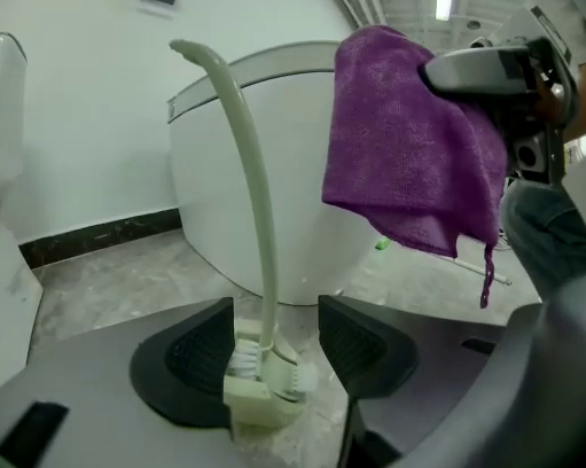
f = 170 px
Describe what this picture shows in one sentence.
A gripper's two dark jaws are around a pale green brush with a long curved handle, in front of a white toilet, while another gripper holds a purple cloth.
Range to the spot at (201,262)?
approx. 49.5 cm
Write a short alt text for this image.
Robot grippers with a pale green brush and a purple cloth beside a white toilet.
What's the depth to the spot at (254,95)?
approx. 21.7 cm
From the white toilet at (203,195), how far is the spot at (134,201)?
approx. 41.1 cm
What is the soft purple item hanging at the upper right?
A cloth
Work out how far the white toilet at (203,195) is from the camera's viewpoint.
approx. 38.9 cm
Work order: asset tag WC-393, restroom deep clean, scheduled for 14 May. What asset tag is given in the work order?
The asset tag is WC-393.
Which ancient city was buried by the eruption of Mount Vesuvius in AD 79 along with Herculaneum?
Pompeii
